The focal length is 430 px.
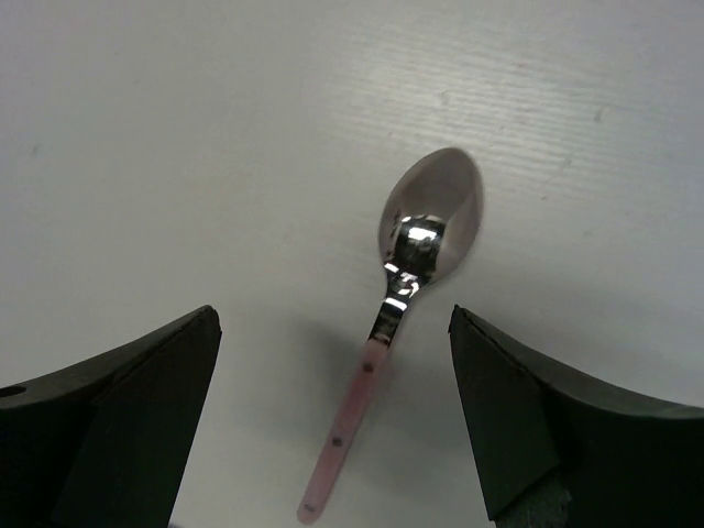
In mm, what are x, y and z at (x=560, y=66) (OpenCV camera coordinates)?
(86, -85, 177)

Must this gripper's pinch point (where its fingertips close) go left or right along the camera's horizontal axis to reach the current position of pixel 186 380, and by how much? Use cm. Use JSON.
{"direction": "left", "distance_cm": 4.0}

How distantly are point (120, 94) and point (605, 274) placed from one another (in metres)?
0.255

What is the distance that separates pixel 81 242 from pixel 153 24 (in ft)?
0.412

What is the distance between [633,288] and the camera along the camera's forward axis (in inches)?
7.23

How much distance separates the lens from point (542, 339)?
0.196m

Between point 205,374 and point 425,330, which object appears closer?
point 205,374

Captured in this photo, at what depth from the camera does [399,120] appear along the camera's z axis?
0.641 ft

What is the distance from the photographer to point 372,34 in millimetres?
192

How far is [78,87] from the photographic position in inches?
9.11

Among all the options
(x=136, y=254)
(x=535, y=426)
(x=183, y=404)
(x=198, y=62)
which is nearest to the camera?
(x=535, y=426)

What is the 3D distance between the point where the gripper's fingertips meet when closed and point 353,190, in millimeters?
78

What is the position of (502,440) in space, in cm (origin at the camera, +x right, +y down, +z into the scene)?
(3.5, 4.0, 10.0)

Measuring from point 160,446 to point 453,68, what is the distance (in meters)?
0.179

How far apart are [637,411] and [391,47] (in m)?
0.178

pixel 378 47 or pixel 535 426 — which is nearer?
pixel 535 426

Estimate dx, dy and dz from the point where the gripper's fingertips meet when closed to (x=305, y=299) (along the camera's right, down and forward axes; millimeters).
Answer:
(-18, -2, 70)

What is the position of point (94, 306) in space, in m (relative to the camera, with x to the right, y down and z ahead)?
(-0.153, 0.021, 0.252)

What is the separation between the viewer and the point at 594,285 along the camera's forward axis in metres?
0.187

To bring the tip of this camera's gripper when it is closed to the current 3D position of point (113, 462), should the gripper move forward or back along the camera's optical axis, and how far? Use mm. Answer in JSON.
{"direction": "back", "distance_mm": 65}

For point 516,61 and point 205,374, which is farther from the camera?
point 516,61

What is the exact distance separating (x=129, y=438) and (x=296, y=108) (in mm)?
163

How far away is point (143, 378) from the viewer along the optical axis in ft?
0.312

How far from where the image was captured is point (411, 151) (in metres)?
0.196

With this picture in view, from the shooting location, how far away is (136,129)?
227 mm

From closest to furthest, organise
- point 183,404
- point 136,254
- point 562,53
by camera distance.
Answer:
point 183,404, point 562,53, point 136,254
